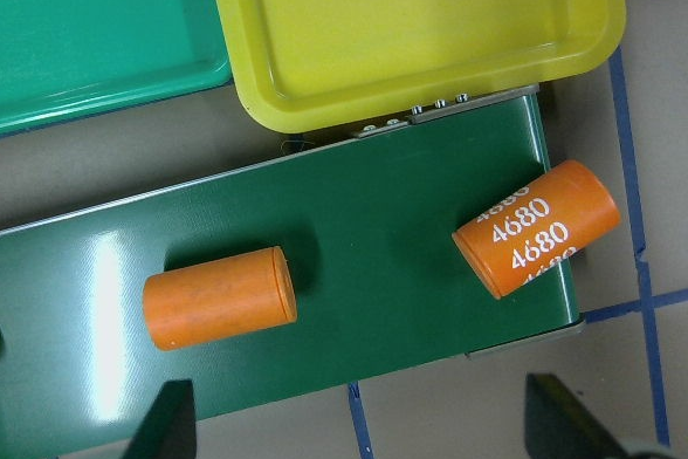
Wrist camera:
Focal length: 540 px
planar TCP move to the orange cylinder at (559,213): 0.130 metres right, 0.028 metres up
depth reading for the yellow tray at (358,14): 0.386 metres
distance from fingertips to the green tray at (362,213): 0.185 metres
the yellow tray at (358,14) side-to-side offset relative to the gripper: 0.018 metres right
the orange cylinder at (559,213) depth value: 0.318 metres
